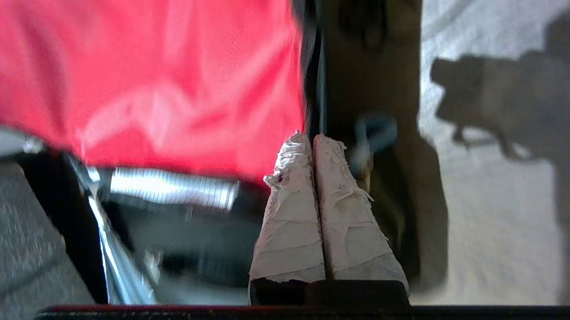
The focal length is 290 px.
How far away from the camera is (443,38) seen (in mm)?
229

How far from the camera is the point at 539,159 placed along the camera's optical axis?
22.9 cm

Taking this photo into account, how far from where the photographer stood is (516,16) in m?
0.204

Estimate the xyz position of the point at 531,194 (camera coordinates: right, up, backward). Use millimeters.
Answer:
(207, -28, -240)

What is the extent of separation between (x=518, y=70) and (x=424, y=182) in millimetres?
119

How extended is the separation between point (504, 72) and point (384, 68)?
90mm

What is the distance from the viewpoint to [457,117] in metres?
0.247

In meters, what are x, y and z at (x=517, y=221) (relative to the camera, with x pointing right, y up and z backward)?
(0.206, -0.054, -0.252)

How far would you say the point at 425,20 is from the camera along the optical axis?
0.231m

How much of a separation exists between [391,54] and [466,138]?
99 millimetres

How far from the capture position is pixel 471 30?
0.219 meters

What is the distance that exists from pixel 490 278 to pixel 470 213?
77 millimetres

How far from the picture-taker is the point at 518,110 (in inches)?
8.83

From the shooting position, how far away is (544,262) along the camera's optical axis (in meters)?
0.252

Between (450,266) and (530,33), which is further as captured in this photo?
(450,266)

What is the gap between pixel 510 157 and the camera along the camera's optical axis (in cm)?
23.8

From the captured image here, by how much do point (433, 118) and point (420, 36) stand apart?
0.234ft

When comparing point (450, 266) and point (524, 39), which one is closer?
point (524, 39)

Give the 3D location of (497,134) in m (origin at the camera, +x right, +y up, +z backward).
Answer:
(0.176, 0.022, -0.237)

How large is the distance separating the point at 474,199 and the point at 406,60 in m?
0.143
